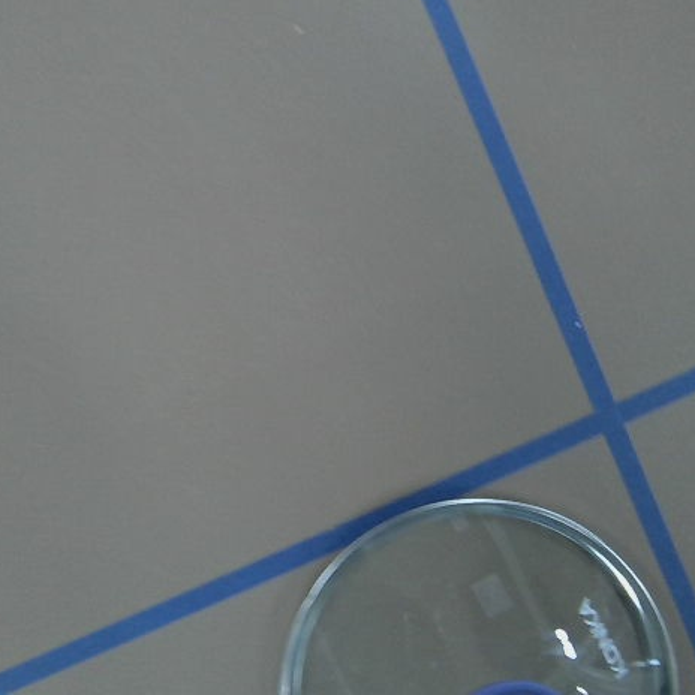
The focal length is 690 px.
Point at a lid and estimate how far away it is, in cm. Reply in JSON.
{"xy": [466, 596], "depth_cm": 30.3}
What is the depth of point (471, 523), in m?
0.301
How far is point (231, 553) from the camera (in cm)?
30.0
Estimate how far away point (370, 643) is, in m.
0.302
